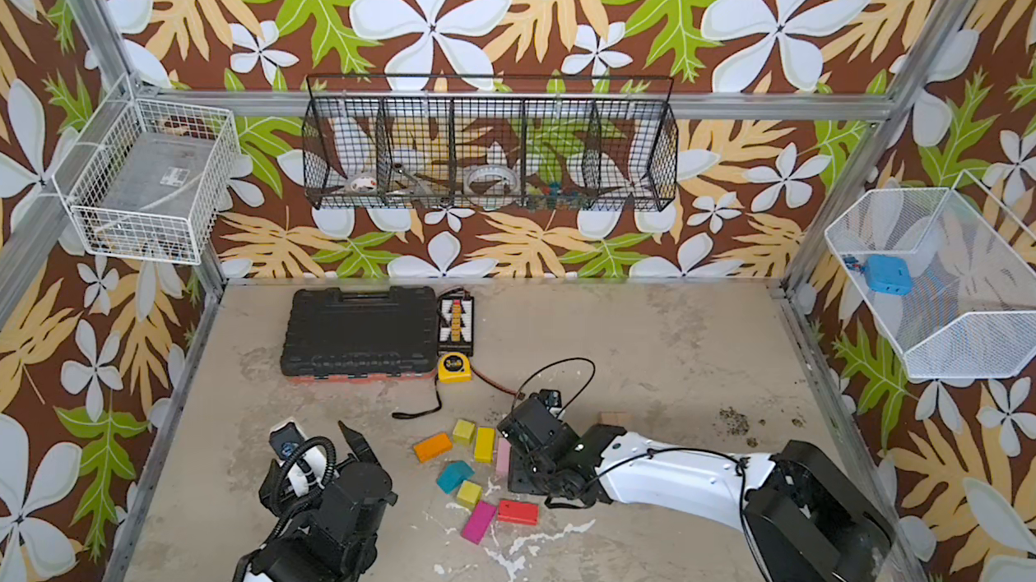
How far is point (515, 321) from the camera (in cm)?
117.0
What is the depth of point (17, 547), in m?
0.721
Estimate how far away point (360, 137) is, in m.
0.984
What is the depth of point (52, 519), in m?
0.778
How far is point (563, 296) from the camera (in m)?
1.218
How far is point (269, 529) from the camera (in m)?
0.661
